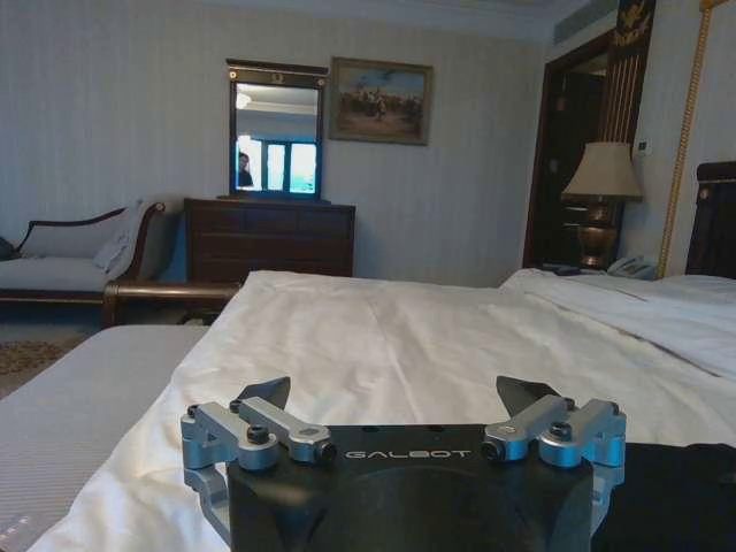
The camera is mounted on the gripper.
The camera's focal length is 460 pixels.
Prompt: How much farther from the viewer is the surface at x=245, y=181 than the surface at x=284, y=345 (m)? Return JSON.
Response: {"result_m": 2.51}

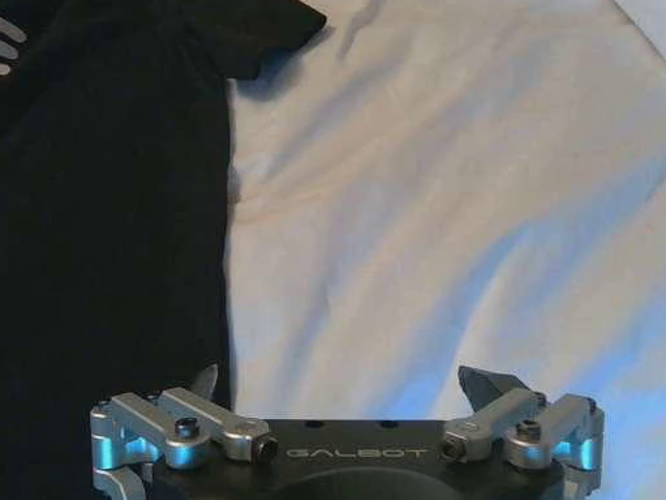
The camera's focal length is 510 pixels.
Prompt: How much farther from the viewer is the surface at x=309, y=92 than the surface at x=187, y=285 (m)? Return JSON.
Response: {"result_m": 0.11}

